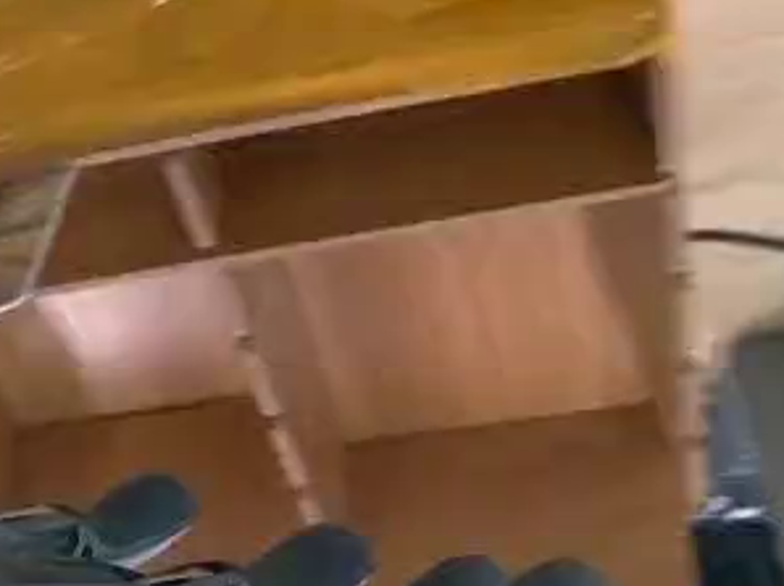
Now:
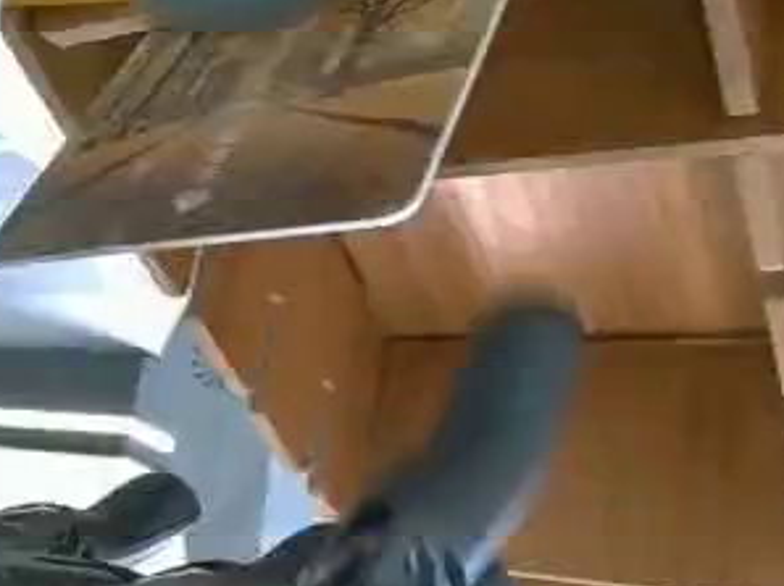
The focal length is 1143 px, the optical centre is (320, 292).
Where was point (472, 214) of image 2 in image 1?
[72, 331]
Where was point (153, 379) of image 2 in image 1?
out of view
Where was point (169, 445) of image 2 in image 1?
out of view
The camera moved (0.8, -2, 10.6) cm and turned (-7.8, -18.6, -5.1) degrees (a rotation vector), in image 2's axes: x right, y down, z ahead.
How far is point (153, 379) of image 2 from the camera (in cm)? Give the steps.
In image 1: out of view, so can't triangulate
Estimated depth ≈ 397.3 cm
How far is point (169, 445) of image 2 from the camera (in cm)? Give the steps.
In image 1: out of view, so can't triangulate
Estimated depth ≈ 386.0 cm
